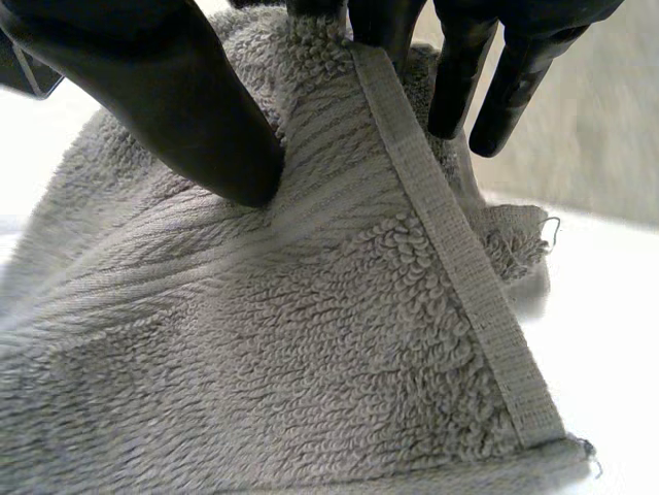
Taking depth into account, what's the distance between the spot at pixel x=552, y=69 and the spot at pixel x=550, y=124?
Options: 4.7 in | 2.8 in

2.8 in

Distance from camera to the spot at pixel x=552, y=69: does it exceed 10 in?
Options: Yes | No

Yes

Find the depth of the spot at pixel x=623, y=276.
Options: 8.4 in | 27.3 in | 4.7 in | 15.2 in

15.2 in

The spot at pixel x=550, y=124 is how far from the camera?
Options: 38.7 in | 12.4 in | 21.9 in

21.9 in

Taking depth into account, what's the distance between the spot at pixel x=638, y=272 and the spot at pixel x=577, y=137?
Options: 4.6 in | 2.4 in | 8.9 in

8.9 in

